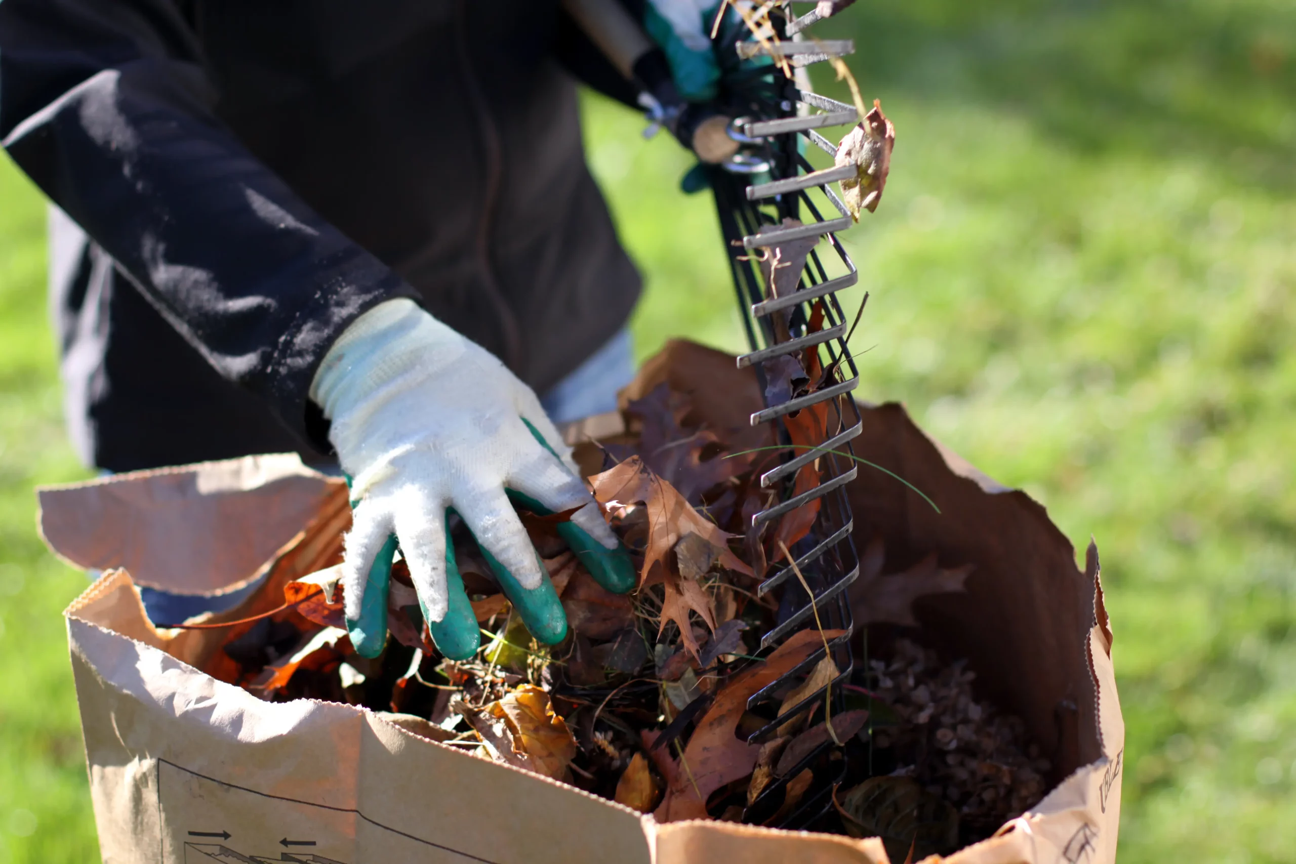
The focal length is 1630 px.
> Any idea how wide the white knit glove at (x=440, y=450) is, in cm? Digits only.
11.2
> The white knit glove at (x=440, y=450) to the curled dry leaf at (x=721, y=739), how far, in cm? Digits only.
18.7
